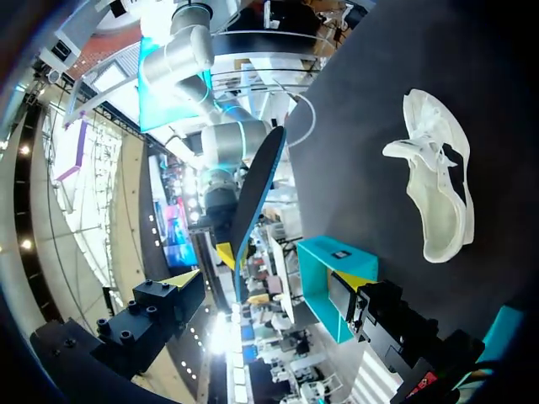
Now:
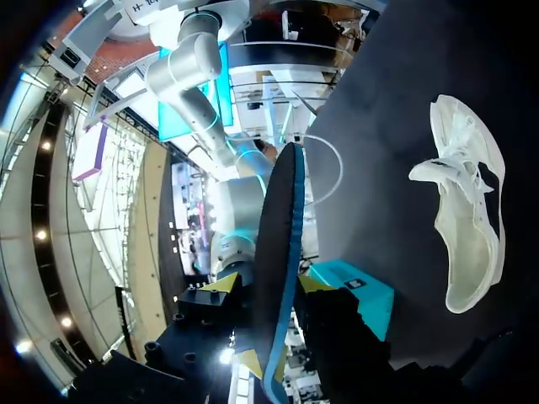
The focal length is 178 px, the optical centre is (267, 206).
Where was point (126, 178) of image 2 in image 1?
[104, 175]
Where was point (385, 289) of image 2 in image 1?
[369, 257]
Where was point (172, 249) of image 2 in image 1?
[154, 243]
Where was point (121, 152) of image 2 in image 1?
[98, 148]
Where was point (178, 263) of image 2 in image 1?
[162, 256]
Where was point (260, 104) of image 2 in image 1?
[238, 92]
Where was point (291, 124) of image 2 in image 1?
[269, 111]
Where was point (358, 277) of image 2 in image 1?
[343, 249]
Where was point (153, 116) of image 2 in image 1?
[132, 108]
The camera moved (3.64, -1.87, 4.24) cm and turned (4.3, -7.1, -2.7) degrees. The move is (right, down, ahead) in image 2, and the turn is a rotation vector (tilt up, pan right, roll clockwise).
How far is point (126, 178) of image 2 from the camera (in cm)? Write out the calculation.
Same point in image 1: (104, 175)
Lens distortion: too large to triangulate
Depth by eye: about 415.4 cm
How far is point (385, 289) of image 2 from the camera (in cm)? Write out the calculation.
Same point in image 1: (369, 257)
Lens distortion: too large to triangulate
Depth by eye: about 35.0 cm
